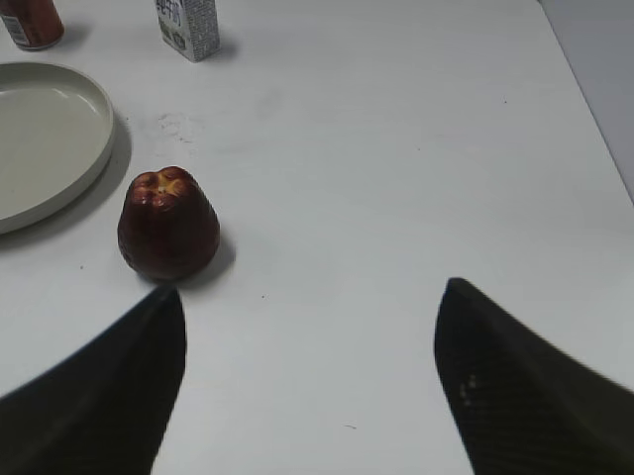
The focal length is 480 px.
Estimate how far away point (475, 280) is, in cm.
37.6
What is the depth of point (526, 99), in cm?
50.0
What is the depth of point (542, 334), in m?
0.348
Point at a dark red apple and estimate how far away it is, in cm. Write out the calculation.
Location: (168, 232)
Edge pixels: (153, 173), (180, 278)
Span in pixels = √((180 - 153)² + (278 - 173)²) = 108 px
Actual span ≈ 7.9 cm
Depth = focal length × actual span / span in pixels = 480 × 7.9 / 108 = 35.1 cm
